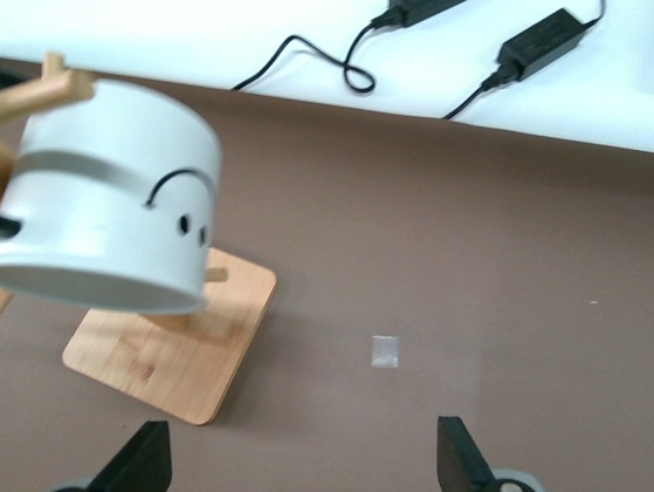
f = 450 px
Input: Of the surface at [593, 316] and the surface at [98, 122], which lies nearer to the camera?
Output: the surface at [98, 122]
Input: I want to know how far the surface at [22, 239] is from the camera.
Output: 16.8 cm
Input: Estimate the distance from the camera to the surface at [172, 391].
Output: 41.8 cm
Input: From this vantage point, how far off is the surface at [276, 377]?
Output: 43.0 cm
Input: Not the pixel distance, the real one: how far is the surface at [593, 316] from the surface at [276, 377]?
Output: 31.9 cm
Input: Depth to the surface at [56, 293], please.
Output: 21.3 cm
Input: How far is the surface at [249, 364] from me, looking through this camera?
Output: 43.5 cm
